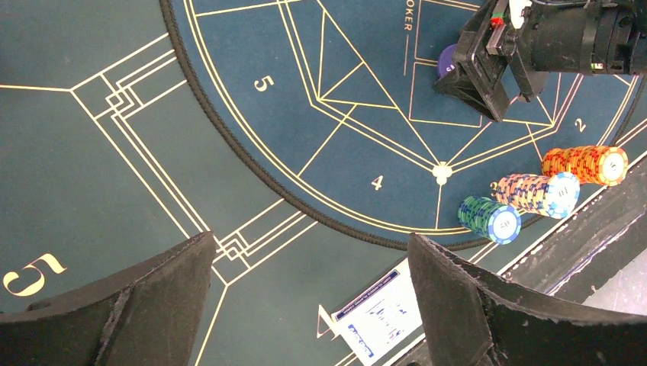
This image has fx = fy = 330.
### Does the poker chip at (490, 217) stretch wider than 78 mm? Return a boolean.
false

### What is the distance between the camera and the poker chip at (490, 217), in millimeters?
324

